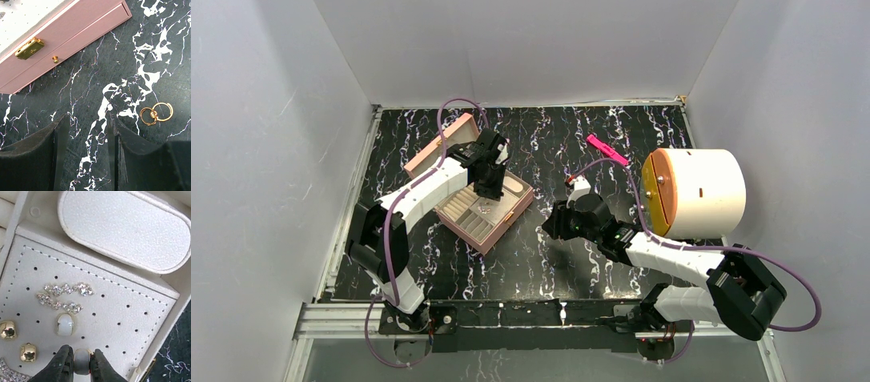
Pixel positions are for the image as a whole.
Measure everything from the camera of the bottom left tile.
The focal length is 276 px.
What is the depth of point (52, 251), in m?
0.142
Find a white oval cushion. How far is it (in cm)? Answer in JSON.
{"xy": [126, 223], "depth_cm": 13.1}
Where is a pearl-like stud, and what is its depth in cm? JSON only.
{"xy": [65, 324], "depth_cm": 15.8}
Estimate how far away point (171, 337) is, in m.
0.266
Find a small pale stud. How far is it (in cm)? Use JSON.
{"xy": [82, 361], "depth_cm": 13.7}
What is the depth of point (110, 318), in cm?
16.2
